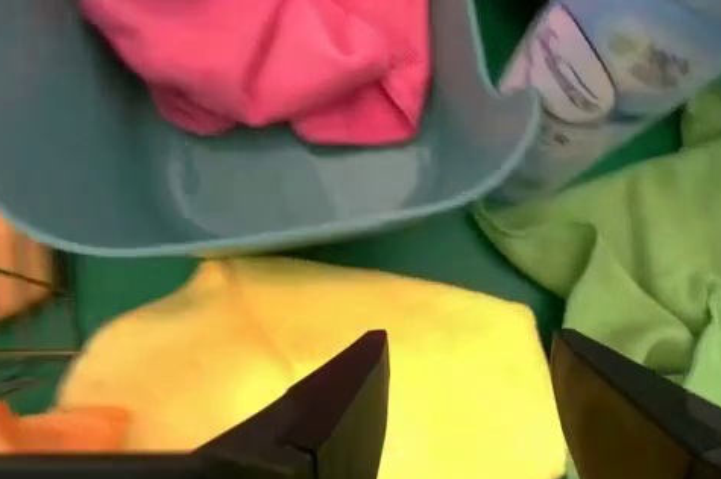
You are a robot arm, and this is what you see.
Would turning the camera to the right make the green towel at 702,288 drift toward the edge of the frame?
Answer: No
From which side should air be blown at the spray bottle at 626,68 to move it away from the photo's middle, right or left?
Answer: Left
